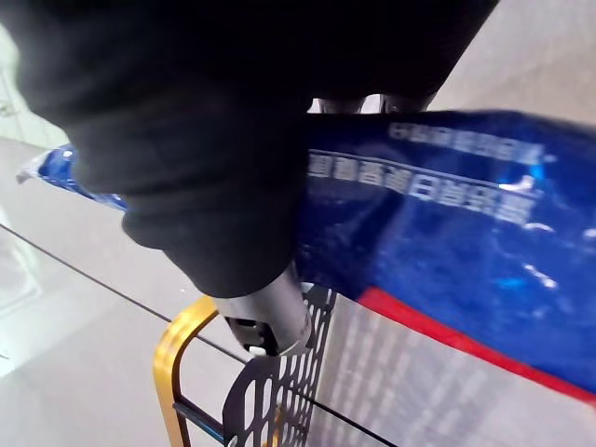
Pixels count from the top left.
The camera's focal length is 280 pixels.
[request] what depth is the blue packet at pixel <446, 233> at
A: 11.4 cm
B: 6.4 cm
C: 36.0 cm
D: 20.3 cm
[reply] B: 6.4 cm
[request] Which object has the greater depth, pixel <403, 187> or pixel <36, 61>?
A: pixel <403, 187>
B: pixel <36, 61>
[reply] A: pixel <403, 187>
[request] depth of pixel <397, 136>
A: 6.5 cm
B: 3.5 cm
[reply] A: 6.5 cm
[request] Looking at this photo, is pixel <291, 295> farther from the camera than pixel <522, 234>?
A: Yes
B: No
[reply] A: Yes
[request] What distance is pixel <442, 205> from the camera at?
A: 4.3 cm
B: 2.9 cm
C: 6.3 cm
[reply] C: 6.3 cm
